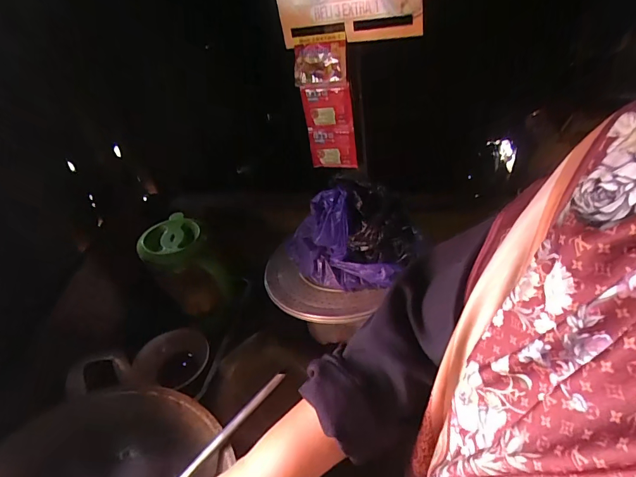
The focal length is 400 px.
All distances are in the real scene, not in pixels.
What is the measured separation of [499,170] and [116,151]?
182.8cm

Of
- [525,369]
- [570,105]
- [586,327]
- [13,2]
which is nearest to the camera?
[586,327]

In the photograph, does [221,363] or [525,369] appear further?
[221,363]

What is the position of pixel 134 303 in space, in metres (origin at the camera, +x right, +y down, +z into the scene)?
(-0.448, 0.161, 0.994)

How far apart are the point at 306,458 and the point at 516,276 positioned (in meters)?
0.234

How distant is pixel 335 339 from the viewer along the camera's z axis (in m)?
0.758

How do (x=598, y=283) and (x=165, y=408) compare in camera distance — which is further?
(x=165, y=408)

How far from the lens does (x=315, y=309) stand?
65.7 cm

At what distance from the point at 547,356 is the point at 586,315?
3.7cm

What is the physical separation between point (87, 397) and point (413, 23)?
74.4cm

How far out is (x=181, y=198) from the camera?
1.043m

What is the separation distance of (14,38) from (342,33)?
570 mm

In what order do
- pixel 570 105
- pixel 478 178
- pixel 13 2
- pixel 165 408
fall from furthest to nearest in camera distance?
pixel 478 178, pixel 570 105, pixel 13 2, pixel 165 408

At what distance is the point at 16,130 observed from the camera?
810 millimetres

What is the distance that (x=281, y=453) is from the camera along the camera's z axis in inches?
13.80

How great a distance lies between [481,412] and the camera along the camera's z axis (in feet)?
0.918

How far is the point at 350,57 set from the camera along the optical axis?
0.679m

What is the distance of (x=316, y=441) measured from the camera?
355 mm

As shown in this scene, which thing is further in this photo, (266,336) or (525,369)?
(266,336)

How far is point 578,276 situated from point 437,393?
178mm

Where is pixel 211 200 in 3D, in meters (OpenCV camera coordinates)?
(-0.277, -0.098, 1.059)

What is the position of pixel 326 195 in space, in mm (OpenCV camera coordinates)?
(14, -64, 608)

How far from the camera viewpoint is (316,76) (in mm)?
703
